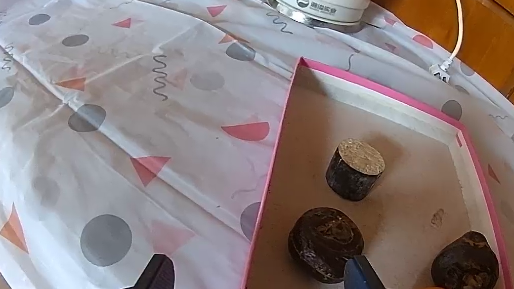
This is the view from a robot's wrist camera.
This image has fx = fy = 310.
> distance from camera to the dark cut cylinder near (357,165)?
The dark cut cylinder near (357,165) sits about 7 inches away.
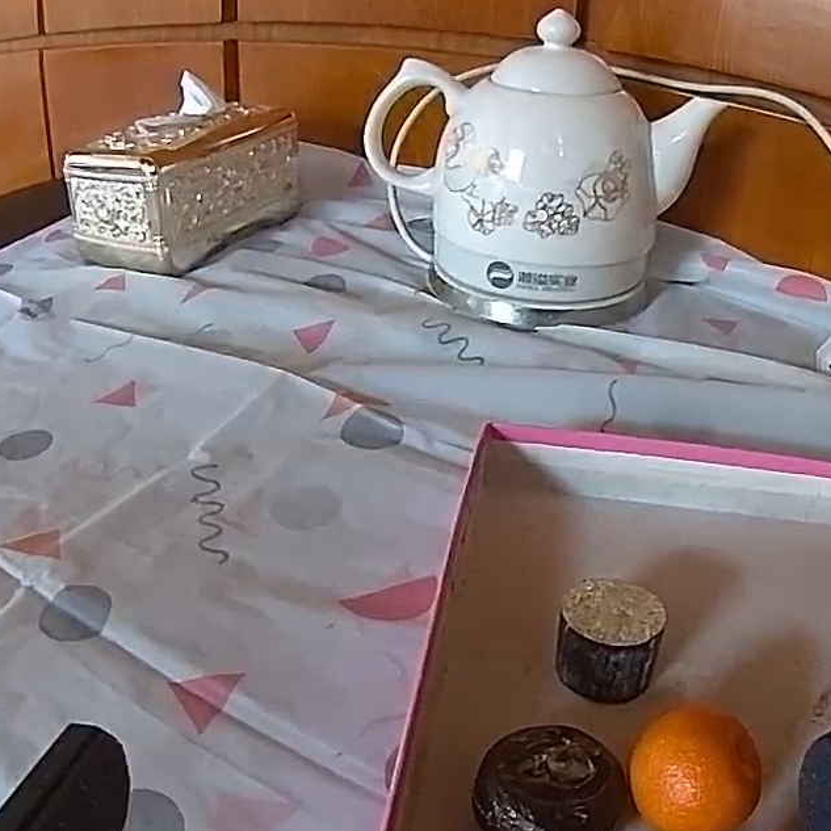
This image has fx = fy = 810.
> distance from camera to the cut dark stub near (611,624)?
The cut dark stub near (611,624) sits about 10 inches away.
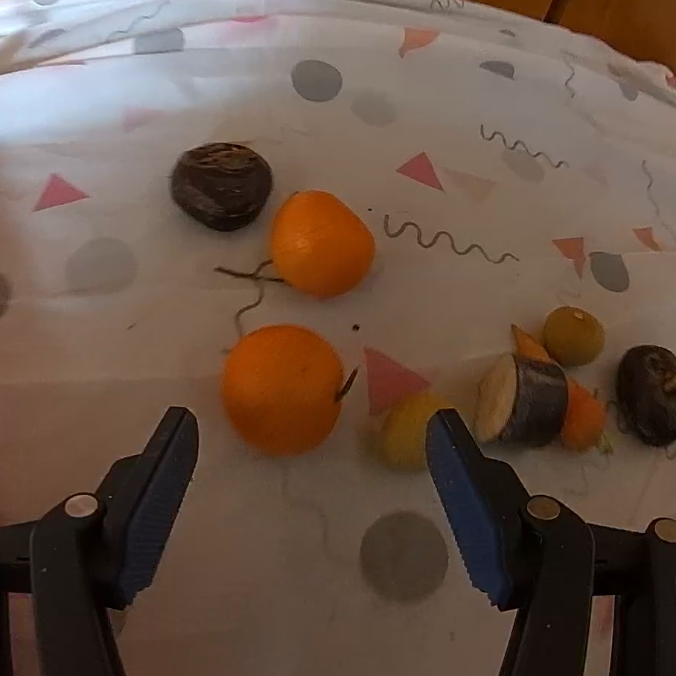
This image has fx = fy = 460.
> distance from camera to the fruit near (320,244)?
The fruit near (320,244) sits about 6 inches away.
